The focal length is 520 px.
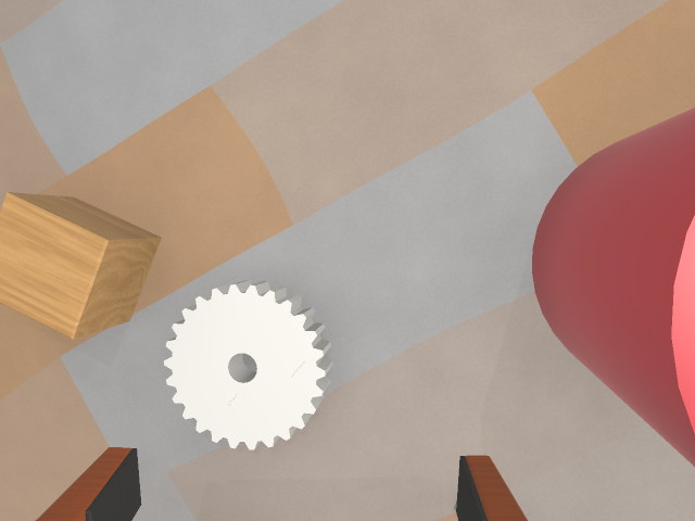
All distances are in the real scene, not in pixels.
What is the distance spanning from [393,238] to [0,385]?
167 mm

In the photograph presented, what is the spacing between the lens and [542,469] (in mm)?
174

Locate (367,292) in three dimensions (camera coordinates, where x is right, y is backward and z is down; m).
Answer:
(0.007, -0.179, 0.011)

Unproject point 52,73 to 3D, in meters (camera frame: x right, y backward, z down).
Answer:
(-0.110, -0.192, -0.070)

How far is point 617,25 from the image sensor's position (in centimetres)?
16.1

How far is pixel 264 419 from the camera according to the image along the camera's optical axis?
0.17 metres

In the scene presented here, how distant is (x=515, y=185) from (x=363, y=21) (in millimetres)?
75

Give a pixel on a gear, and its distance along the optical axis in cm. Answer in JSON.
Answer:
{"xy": [225, 372], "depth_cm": 17.5}

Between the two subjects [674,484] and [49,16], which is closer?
[674,484]

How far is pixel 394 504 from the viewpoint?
0.600ft

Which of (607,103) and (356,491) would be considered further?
(356,491)

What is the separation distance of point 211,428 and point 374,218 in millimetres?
91

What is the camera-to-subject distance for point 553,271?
0.14 metres

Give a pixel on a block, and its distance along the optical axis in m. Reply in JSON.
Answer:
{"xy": [71, 263], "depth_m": 0.160}

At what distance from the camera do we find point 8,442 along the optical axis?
20.7cm

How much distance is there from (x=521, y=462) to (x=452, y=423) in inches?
1.03

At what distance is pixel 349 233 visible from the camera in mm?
179

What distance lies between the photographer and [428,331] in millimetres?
177
